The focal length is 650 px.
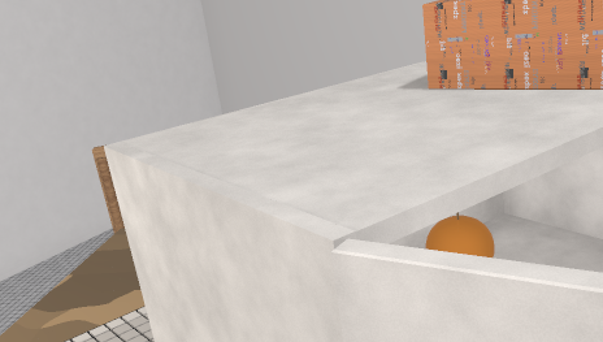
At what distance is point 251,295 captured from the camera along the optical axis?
38.0 cm

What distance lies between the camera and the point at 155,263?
0.519 meters

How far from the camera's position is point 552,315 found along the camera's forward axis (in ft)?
0.750

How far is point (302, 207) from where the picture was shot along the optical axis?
0.336 metres

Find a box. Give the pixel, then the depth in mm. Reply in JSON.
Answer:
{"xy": [559, 37], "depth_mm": 497}

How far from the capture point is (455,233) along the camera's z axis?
0.669 metres

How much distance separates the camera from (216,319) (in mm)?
441

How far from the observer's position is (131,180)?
504mm
